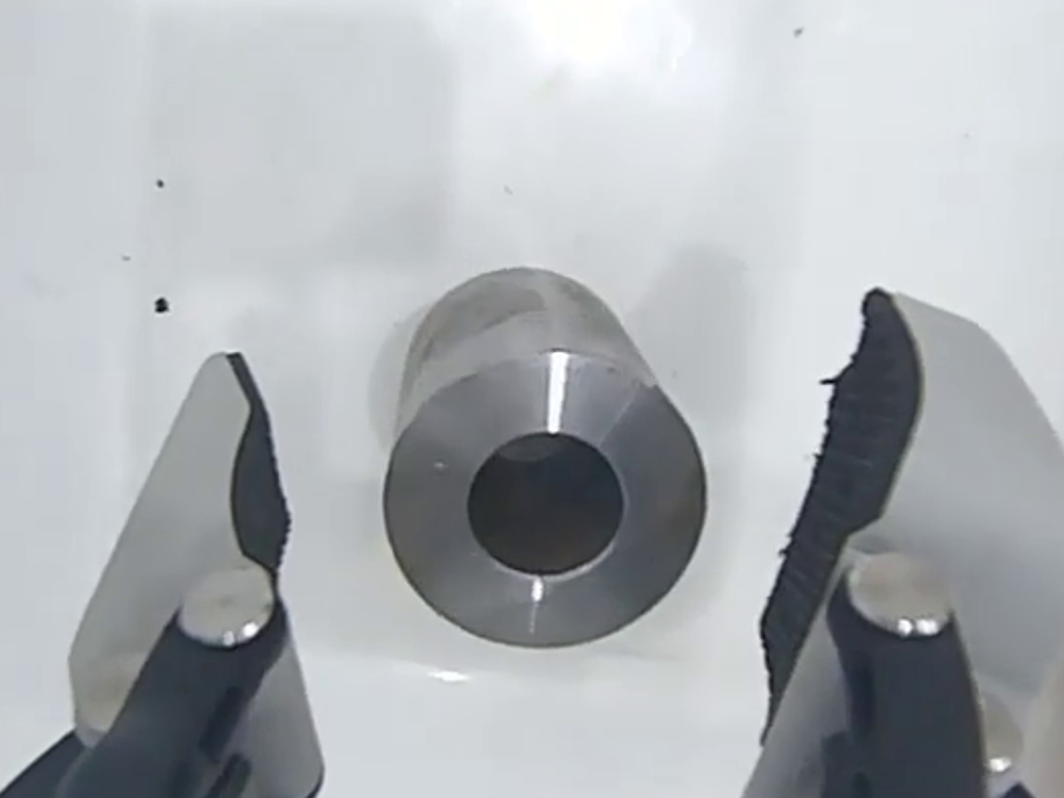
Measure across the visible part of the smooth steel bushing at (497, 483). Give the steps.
Real size ≈ 3.7 cm
Edges: (392, 553), (654, 381)
Apparent size = √((654 − 392)² + (553 − 381)²) = 313 px
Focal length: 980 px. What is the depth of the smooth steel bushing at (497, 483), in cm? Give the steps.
Distance from the camera = focal length × real size / apparent size = 980 × 3.7 / 313 = 11.6 cm
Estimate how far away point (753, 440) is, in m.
0.17
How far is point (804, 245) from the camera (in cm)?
15.6
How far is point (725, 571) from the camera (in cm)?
17.3
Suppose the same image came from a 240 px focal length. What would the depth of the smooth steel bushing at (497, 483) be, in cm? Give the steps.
Distance from the camera = focal length × real size / apparent size = 240 × 3.7 / 313 = 2.8 cm
